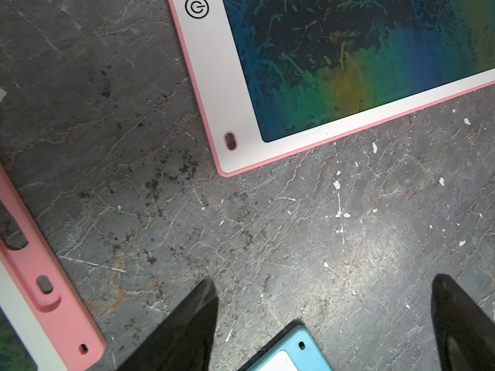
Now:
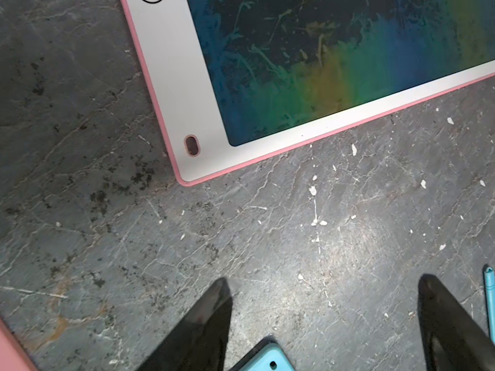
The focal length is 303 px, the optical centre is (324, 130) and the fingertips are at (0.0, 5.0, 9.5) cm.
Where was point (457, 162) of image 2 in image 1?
[475, 161]
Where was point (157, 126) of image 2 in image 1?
[201, 124]
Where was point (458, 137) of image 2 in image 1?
[475, 137]
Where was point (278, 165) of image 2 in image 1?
[305, 160]
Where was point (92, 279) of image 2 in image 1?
[145, 256]
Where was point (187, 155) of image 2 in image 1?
[226, 150]
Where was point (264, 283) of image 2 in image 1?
[293, 269]
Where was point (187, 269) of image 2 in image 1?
[226, 252]
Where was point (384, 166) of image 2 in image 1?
[403, 163]
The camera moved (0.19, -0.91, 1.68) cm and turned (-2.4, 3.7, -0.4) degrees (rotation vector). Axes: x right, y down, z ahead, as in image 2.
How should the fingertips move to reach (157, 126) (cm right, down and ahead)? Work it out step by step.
Same point in image 1: (201, 124)
Lens distortion: small
With the camera's turn undone = (201, 124) rotated by (2.4, -3.7, 0.4) degrees = (177, 110)
Shift in x = 177 - 157 = 20 px
Pixels from centre = 177 - 324 = -147 px
Depth = (focal length * move right - pixels from centre * move ahead) / shift = (303 * 0.19 - (-147) * 1.68) / 20 = (57.57 - (-246.96)) / 20 = 304.53 / 20 = 15.2 cm
Right of the camera = (x - centre x) * depth / focal length = (157 - 324) * 15.2 / 303 = -8.4 cm
Down from the camera = (y - centre y) * depth / focal length = (126 - 130) * 15.2 / 303 = -0.2 cm
From the fingertips = (right, down, depth) - fingertips = (-8.4, -0.2, 15.2) - (0.0, 5.0, 9.5) = (-8.4, -5.2, 5.7) cm
Between the fingers? no
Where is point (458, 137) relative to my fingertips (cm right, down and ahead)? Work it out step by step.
Same point in image 1: (475, 137)
Lens distortion: small
With the camera's turn undone = (475, 137) rotated by (2.4, -3.7, 0.4) degrees = (451, 125)
Shift in y = 125 - 137 = -12 px
Pixels from centre = 125 - 130 = -5 px
Depth = (focal length * move down - pixels from centre * move ahead) / shift = (303 * (-0.91) - (-5) * 1.68) / (-12) = (-275.73 - (-8.4)) / (-12) = -267.33 / (-12) = 22.3 cm
Right of the camera = (x - centre x) * depth / focal length = (458 - 324) * 22.3 / 303 = 9.9 cm
Down from the camera = (y - centre y) * depth / focal length = (137 - 130) * 22.3 / 303 = 0.5 cm
From the fingertips = (right, down, depth) - fingertips = (9.9, 0.5, 22.3) - (0.0, 5.0, 9.5) = (9.9, -4.5, 12.8) cm
Between the fingers? no
